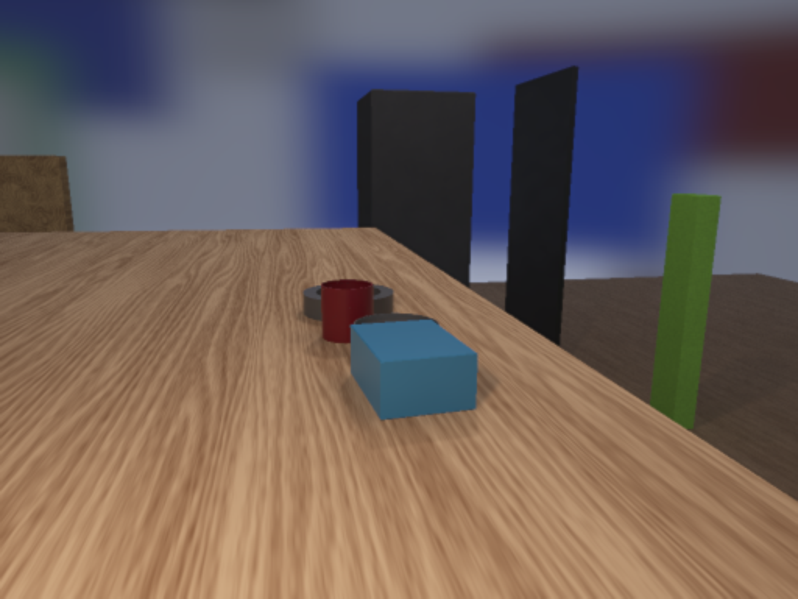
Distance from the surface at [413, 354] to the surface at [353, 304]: 17.5cm
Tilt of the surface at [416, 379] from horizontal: 90°
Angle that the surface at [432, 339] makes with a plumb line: 90°
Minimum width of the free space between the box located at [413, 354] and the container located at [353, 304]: 8.5cm
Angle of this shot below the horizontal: 13°
